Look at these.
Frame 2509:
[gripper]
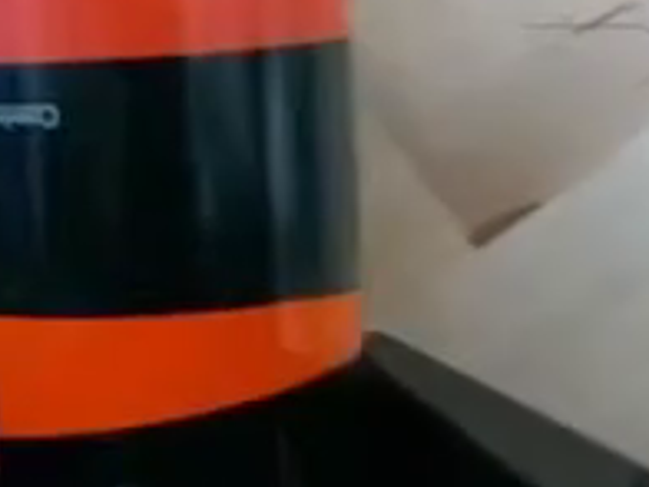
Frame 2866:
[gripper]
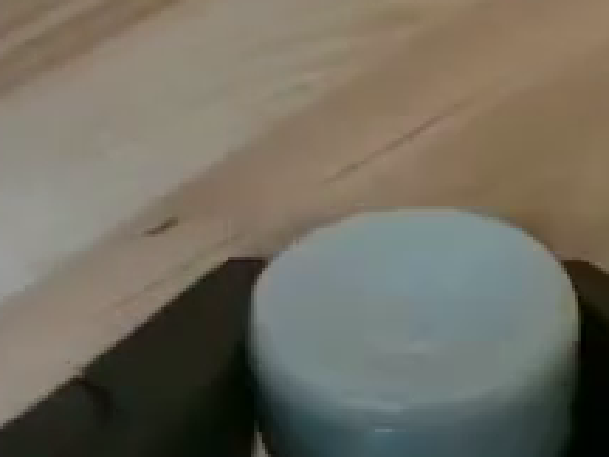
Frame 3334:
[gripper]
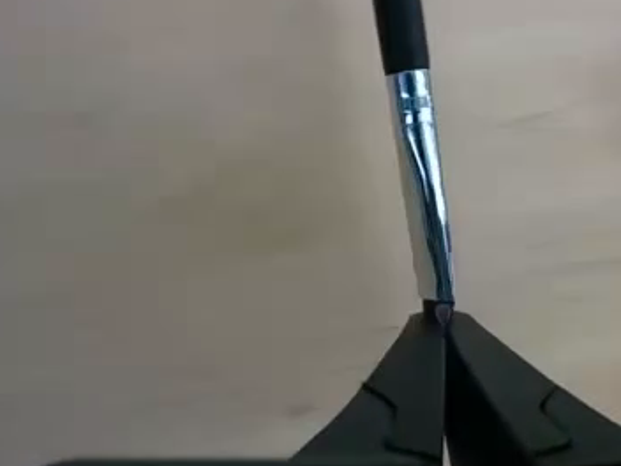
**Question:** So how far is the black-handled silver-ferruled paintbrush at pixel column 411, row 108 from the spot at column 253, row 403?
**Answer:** Around 7.2 cm, point to point.

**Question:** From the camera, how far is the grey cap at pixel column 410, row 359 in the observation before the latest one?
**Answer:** Estimated at 8.2 cm.

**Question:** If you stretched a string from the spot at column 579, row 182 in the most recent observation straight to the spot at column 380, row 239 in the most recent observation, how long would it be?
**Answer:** Somewhere around 5.4 cm.

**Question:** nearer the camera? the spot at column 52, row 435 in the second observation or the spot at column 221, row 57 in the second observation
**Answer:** Closer: the spot at column 52, row 435 in the second observation

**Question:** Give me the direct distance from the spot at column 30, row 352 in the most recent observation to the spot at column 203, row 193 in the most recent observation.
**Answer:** Looks like 4.4 cm.

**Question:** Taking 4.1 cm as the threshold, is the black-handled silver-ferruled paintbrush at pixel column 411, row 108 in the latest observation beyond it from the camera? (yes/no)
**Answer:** yes

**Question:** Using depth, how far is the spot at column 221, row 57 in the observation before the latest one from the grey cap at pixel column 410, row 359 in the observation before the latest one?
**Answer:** About 3.6 cm, straight-line.

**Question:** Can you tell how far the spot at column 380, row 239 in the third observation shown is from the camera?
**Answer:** Close to 12.6 cm.

